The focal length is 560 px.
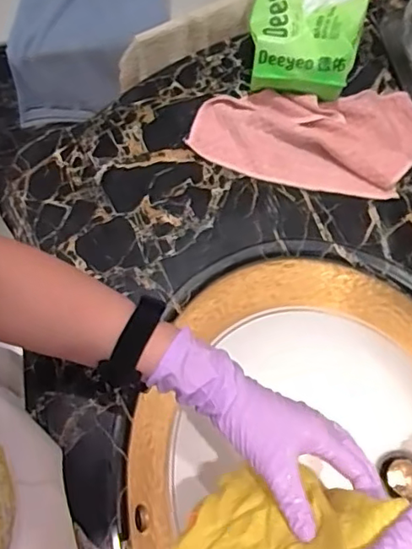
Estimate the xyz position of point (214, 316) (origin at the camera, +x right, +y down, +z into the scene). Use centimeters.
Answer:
(0.8, 4.7, 65.4)

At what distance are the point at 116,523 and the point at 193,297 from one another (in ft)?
0.743

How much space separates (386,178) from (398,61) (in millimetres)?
179

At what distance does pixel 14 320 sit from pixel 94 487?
0.633ft

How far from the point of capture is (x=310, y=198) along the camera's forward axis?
63.1 centimetres

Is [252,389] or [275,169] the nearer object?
[252,389]

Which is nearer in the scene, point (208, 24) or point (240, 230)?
point (240, 230)

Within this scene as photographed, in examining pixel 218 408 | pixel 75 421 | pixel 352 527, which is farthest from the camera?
pixel 75 421

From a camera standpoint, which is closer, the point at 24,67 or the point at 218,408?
the point at 218,408

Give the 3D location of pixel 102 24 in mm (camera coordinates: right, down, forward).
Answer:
(-204, -495, 1061)

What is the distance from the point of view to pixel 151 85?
672 mm

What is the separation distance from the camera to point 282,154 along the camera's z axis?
0.638 m

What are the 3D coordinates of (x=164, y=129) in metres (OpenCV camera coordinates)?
(-0.050, -0.173, 0.651)

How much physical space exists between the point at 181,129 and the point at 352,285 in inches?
10.39

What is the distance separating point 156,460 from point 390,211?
1.200ft

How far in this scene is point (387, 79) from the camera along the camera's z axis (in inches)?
27.00

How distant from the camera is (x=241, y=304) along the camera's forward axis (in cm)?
66.9

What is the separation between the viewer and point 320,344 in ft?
2.300

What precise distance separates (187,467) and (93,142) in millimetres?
386

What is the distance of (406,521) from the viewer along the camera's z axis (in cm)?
36.3

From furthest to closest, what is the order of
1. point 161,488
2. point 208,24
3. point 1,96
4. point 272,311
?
point 1,96
point 208,24
point 272,311
point 161,488

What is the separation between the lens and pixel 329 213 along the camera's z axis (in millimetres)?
619

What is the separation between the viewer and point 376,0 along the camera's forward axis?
731 mm
